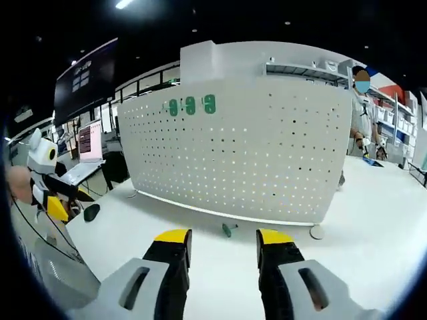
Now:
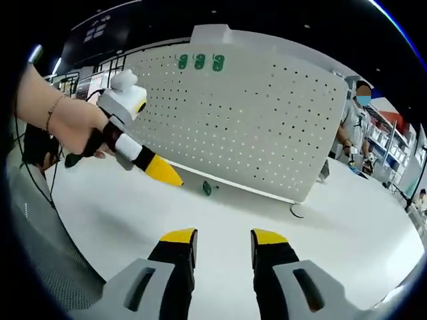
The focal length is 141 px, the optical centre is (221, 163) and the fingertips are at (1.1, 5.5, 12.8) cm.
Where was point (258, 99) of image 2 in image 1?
[260, 136]
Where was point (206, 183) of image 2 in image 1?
[225, 225]
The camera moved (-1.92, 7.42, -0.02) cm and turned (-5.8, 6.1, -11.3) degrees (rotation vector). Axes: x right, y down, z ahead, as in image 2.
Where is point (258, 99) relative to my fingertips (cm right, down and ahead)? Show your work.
Same point in image 1: (260, 136)
Lens distortion: too large to triangulate
Estimated depth ≈ 28.8 cm
Right of the camera ≈ 8.2 cm
Down from the camera ≈ -14.4 cm
From the fingertips = (right, down, depth) - fingertips = (8.2, -14.4, 28.8) - (1.1, 5.5, 12.8) = (7.1, -19.9, 16.0) cm
If I closed now, would that point be between the fingertips? no
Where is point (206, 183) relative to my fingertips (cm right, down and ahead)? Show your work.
Same point in image 1: (225, 225)
Lens distortion: too large to triangulate
Estimated depth ≈ 35.1 cm
Right of the camera ≈ -3.9 cm
Down from the camera ≈ 4.9 cm
From the fingertips = (right, down, depth) - fingertips = (-3.9, 4.9, 35.1) - (1.1, 5.5, 12.8) = (-5.0, -0.6, 22.3) cm
If I closed now, would that point be between the fingertips? no
